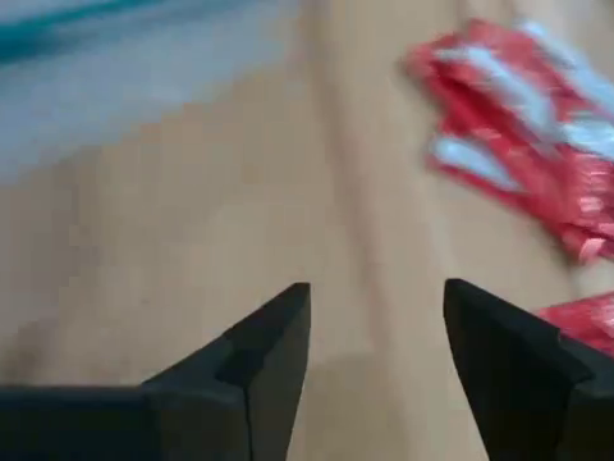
Operator: Camera distance of the red candy at (576, 192), in mm?
Robot: 230 millimetres.
Operator: From the camera, how far is point (117, 55), in mm?
Robot: 193 millimetres.
Operator: From the camera, how far is point (187, 200), in mm?
Robot: 176 millimetres.
Operator: Camera-to-point (425, 405) range, in mm?
Robot: 167 millimetres.
Operator: Tell me the distance from the viewpoint to point (96, 268). Measure in mm.
Robot: 158 millimetres.
Operator: Please verify whether the lens is less than 360 millimetres from point (367, 341).
Robot: Yes.
Operator: Next, the distance between the red candy at (576, 192) and point (96, 268). Measure in mm.
Robot: 248 millimetres.
Operator: distance from camera to point (238, 147), in mm?
Robot: 191 millimetres.
